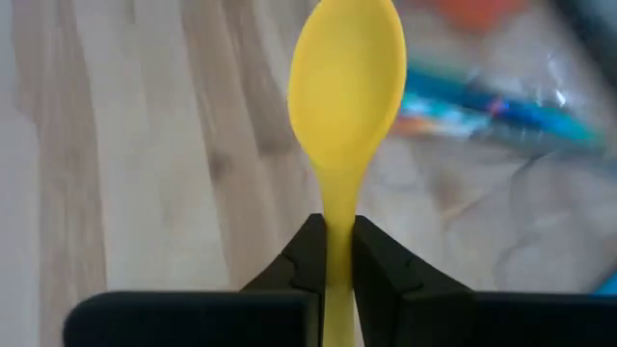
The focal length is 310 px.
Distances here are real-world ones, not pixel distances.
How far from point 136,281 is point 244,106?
160 millimetres

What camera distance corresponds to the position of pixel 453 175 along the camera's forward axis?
26.7 centimetres

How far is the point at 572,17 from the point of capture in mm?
332

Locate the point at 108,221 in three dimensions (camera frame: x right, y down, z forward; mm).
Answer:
(-152, 35, 236)

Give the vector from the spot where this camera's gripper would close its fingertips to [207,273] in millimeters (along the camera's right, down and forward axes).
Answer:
(-84, 54, 120)

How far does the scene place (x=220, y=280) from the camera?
0.229m

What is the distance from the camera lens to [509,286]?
9.49 inches

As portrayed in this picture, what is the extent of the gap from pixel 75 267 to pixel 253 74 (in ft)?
0.675

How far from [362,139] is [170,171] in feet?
0.659

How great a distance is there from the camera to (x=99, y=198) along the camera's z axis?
0.241m

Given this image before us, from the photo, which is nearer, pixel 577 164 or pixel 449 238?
pixel 449 238

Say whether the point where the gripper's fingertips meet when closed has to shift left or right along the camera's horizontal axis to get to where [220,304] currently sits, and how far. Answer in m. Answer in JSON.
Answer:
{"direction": "left", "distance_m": 0.020}

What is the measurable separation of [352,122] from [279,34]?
0.783 feet

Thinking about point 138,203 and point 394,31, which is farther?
point 138,203

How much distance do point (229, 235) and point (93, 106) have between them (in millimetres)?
164

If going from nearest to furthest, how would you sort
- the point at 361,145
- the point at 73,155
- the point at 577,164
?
the point at 361,145 < the point at 73,155 < the point at 577,164

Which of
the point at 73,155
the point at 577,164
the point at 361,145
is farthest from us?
the point at 577,164

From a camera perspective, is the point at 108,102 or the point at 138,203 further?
the point at 108,102

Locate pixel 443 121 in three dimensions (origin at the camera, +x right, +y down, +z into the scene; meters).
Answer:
(0.121, -0.047, 0.281)

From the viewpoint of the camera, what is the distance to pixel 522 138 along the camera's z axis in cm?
28.2

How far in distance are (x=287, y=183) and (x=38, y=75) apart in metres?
0.238

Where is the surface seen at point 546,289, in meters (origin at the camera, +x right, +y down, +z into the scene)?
(0.185, 0.090, 0.243)

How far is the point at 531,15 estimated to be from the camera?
0.331 meters

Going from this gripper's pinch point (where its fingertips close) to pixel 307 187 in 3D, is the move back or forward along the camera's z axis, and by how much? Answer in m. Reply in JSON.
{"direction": "forward", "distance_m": 0.146}

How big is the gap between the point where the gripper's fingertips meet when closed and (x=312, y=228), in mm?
20

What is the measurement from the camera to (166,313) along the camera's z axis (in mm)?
34

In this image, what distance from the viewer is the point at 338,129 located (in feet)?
0.330
